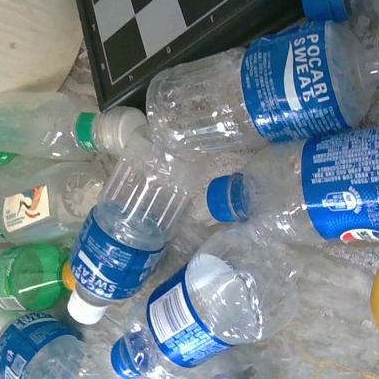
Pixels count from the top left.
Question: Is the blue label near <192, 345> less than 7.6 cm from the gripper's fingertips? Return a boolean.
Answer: false

